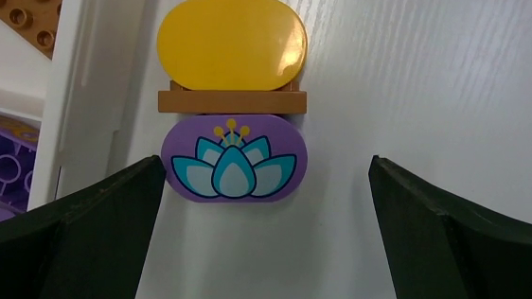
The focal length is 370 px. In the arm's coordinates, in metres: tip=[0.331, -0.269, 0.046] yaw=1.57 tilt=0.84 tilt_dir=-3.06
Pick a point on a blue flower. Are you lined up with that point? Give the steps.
Blue flower: at (229, 159)
Where the gripper would land if lowered vertically: (267, 164)
Gap right in the picture ≈ -0.017 m
Gap up in the picture ≈ 0.002 m
Picture right, in the arm's axes = (cos(yaw), sin(yaw)) = (cos(1.57), sin(1.57)) = (0.001, 1.000)
Picture up, in the arm's axes = (-sin(yaw), cos(yaw)) = (-1.000, 0.001)
Move = gap right × picture right + gap up × picture up = -0.017 × (0.001, 1.000) + 0.002 × (-1.000, 0.001) = (-0.002, -0.017) m
Target = tip + move = (0.331, -0.269) + (-0.002, -0.017) = (0.329, -0.286) m
Distance to move = √((-0.002)² + (-0.017)²) = 0.017 m
Lined up (within 0.02 m)? 0.017 < 0.02, so yes
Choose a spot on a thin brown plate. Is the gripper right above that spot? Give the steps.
Thin brown plate: at (233, 99)
Where the gripper would land if lowered vertically: (267, 164)
Gap right in the picture ≈ -0.014 m
Gap up in the picture ≈ 0.027 m
Picture right, in the arm's axes = (cos(yaw), sin(yaw)) = (cos(1.57), sin(1.57)) = (0.001, 1.000)
Picture up, in the arm's axes = (-sin(yaw), cos(yaw)) = (-1.000, 0.001)
Move = gap right × picture right + gap up × picture up = -0.014 × (0.001, 1.000) + 0.027 × (-1.000, 0.001) = (-0.027, -0.014) m
Target = tip + move = (0.331, -0.269) + (-0.027, -0.014) = (0.304, -0.283) m
Distance to move = √((-0.027)² + (-0.014)²) = 0.030 m
Lined up (within 0.02 m)? 0.030 ≥ 0.02, so no
